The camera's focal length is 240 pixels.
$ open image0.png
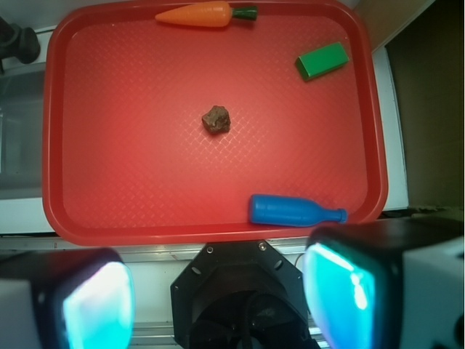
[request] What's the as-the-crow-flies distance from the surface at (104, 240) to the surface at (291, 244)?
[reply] That's roughly 22.1cm.
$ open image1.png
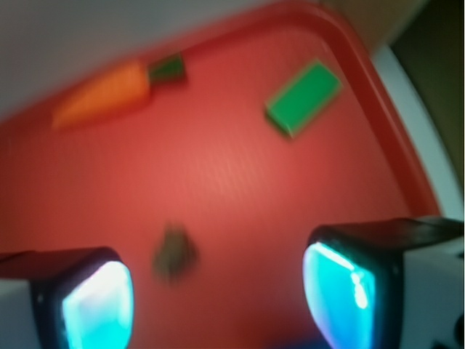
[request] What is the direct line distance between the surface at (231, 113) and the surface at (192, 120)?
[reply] They're about 3.5cm apart.
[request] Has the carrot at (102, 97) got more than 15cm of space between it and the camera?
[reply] Yes
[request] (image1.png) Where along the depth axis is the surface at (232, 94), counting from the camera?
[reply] Estimated at 21.1cm.
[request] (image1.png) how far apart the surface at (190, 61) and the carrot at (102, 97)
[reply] I'd say 8.6cm.
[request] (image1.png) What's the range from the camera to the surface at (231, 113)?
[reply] Depth: 20.9cm.
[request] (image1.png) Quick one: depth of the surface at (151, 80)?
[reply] It's 21.5cm away.
